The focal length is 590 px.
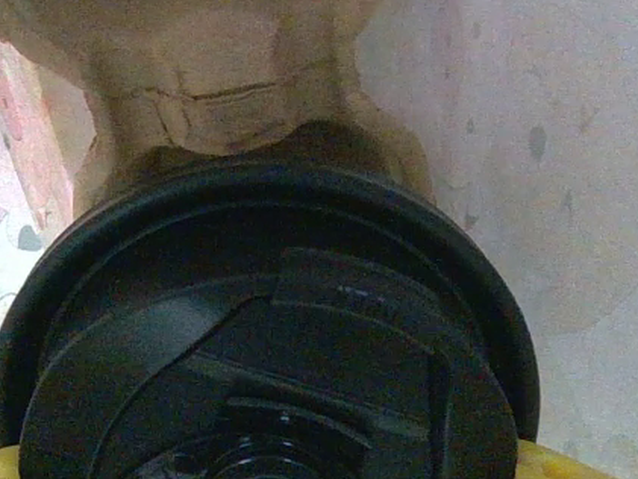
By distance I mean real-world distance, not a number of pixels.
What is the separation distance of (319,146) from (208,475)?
62 millimetres

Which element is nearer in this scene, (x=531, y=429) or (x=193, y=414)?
(x=193, y=414)

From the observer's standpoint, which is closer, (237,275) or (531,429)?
(237,275)

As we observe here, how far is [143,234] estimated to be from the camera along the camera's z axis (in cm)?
8.0

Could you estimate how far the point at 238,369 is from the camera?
7.0cm

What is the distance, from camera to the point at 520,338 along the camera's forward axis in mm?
91

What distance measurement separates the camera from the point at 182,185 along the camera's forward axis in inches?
3.08

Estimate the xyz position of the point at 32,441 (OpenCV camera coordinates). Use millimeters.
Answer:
(-37, 26, 72)

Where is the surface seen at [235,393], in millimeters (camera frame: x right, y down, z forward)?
(-10, 19, 71)

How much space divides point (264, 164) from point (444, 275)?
30mm

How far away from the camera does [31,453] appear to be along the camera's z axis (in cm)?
7.3

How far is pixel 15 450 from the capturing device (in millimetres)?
83

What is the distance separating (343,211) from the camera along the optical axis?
0.270 feet

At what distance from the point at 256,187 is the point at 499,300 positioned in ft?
0.13

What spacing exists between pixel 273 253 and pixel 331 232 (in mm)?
11

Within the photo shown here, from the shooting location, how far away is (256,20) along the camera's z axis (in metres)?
0.10

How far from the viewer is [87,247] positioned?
3.11 inches

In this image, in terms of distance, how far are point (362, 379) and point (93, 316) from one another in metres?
0.03

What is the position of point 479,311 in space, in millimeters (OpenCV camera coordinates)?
(23, 11, 90)
